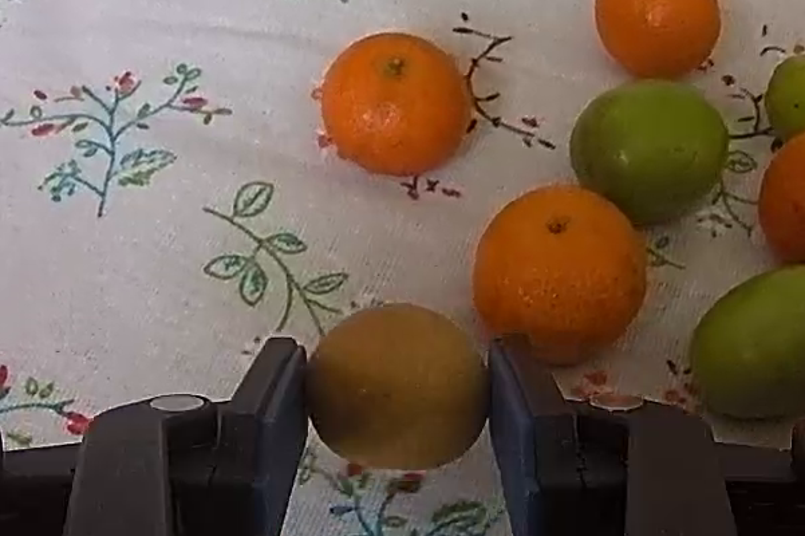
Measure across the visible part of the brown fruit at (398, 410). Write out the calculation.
Real size ≈ 2.5 cm
Edges: (398, 303), (398, 471)
Size in the image = 471 - 303 = 168 px
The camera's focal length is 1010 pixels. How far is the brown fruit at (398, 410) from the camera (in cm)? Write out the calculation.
Distance from the camera = focal length * real size / size in the image = 1010 * 2.5 / 168 = 15.0 cm
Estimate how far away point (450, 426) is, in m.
0.139
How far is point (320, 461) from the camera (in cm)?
17.9
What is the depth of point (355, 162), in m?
0.220
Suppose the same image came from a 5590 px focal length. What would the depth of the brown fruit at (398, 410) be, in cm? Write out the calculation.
Distance from the camera = focal length * real size / size in the image = 5590 * 2.5 / 168 = 83.2 cm
